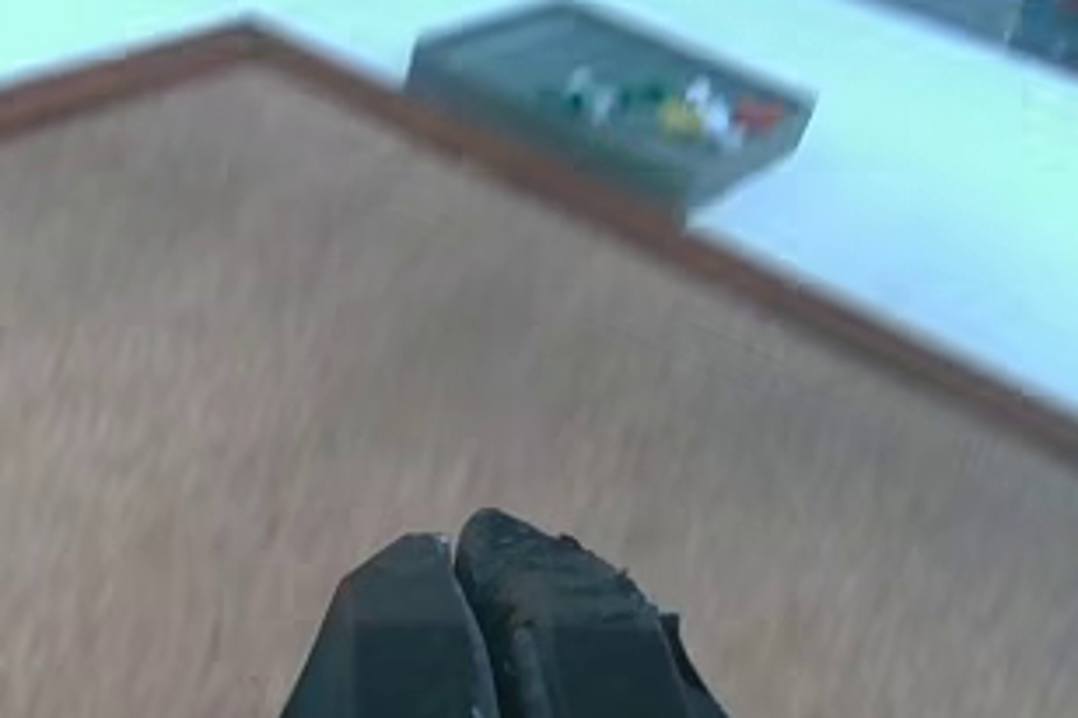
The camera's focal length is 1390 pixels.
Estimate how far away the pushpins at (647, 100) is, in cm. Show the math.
Actual span ≈ 6.4 cm
Edges: (559, 84), (780, 125)
Span in pixels = √((780 - 559)² + (125 - 84)²) = 225 px
Depth = focal length × actual span / span in pixels = 1390 × 6.4 / 225 = 39.5 cm
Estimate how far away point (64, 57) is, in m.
0.355
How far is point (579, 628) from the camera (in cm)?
7.5
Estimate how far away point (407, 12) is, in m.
0.437
